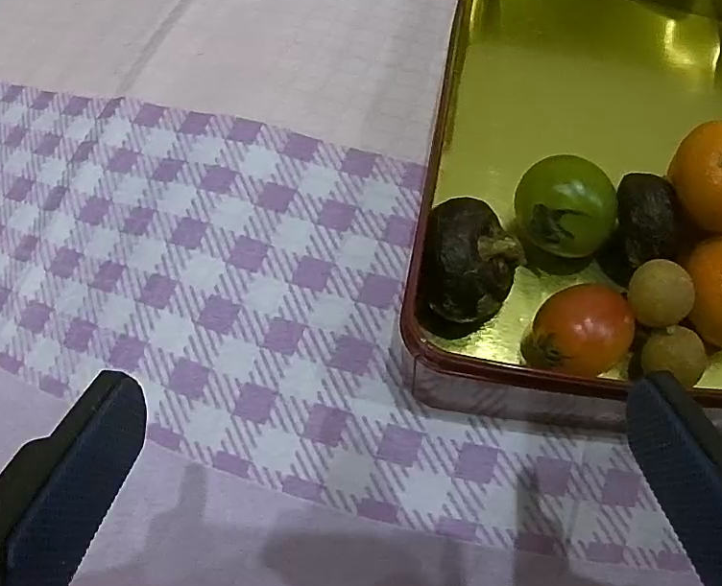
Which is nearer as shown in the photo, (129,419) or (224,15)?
(129,419)

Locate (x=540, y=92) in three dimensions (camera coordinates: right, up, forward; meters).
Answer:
(0.082, 0.090, 0.251)

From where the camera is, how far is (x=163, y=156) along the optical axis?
0.25m

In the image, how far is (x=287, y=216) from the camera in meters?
0.23

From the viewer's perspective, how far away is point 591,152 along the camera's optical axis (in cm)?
23.6

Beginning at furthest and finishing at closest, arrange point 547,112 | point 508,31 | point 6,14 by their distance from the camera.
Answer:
point 6,14 > point 508,31 > point 547,112

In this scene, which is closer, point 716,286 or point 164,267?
point 716,286

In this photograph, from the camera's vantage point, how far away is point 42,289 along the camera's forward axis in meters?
0.23

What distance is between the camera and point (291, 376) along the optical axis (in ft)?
0.68

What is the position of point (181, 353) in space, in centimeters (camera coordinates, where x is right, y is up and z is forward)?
(-6.5, -2.3, 21.0)

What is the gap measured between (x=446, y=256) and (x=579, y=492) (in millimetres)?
91

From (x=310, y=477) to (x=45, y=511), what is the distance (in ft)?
0.41

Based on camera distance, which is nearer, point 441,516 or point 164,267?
point 441,516

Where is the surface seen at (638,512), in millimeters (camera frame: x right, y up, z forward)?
(91, -77, 175)

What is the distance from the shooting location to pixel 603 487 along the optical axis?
7.11 inches

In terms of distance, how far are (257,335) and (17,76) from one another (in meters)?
0.22

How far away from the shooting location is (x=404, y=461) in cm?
19.1

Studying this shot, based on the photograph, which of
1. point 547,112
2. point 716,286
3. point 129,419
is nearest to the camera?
point 129,419

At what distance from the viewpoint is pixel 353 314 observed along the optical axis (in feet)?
0.70

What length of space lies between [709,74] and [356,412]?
24.1cm

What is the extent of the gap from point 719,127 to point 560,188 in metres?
0.06

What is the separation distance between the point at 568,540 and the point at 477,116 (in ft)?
0.58

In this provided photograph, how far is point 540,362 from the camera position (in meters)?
0.19
